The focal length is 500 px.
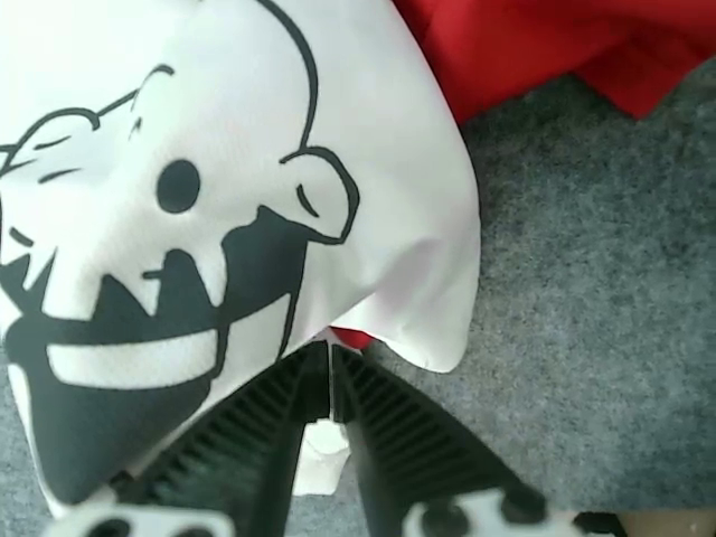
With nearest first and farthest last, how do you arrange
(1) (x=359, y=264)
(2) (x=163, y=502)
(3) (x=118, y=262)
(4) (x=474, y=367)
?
(2) (x=163, y=502) < (3) (x=118, y=262) < (1) (x=359, y=264) < (4) (x=474, y=367)

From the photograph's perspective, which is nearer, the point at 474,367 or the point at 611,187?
the point at 611,187

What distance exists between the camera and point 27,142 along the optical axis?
0.143 meters

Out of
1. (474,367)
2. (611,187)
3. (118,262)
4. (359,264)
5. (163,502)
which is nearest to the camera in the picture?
(163,502)

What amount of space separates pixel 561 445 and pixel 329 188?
14.6cm

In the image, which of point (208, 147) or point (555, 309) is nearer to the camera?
point (208, 147)

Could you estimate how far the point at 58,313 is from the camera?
0.097 meters

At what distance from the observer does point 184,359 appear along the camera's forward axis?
0.336 feet

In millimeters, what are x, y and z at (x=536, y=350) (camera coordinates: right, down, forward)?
(69, 31, 192)

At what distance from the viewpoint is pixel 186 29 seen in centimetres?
11.2

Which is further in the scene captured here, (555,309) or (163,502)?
(555,309)

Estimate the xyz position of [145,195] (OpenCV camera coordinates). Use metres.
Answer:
(-0.042, -0.015, 0.102)

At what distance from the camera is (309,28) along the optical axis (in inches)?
4.52

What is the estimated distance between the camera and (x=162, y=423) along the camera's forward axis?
101 mm

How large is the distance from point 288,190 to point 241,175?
0.039ft

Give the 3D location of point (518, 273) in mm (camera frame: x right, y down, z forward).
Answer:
(60, 1, 187)

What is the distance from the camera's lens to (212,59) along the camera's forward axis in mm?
109

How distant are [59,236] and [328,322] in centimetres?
6.3

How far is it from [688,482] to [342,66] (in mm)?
201

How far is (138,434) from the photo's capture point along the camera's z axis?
98 mm

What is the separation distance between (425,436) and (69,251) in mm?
78

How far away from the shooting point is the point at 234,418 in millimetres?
100

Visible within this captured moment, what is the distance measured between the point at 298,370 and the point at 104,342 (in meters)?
0.041
